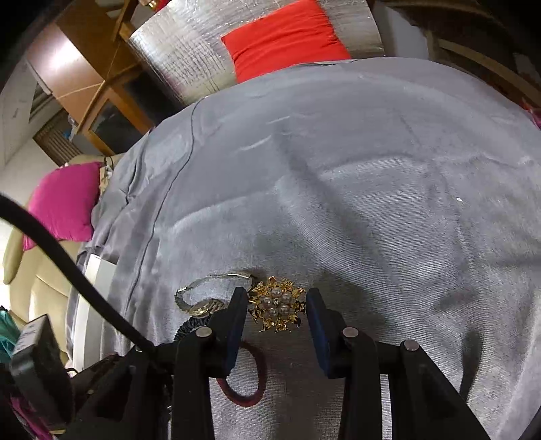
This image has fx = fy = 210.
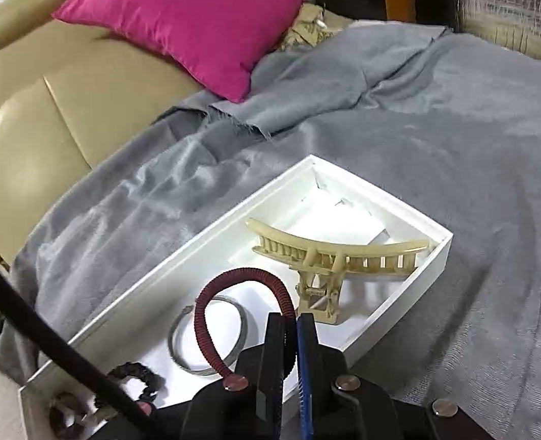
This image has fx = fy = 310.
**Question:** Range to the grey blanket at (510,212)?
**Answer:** about 22.0 cm

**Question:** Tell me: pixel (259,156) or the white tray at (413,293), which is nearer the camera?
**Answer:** the white tray at (413,293)

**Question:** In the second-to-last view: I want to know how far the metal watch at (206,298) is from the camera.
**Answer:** about 19.1 cm

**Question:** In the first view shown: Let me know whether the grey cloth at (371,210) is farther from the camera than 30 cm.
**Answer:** no

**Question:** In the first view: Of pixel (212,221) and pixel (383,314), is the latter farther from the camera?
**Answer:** no

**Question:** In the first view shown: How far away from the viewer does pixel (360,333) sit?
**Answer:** about 7.5 cm

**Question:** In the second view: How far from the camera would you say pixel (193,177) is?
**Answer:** about 39.0 cm

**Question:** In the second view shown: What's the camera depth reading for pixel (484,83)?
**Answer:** about 37.6 cm

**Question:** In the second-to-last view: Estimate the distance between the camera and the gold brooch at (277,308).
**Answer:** about 11.5 cm

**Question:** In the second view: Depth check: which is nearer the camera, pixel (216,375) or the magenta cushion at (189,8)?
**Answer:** pixel (216,375)

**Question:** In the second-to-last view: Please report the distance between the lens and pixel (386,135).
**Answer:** about 19.1 cm

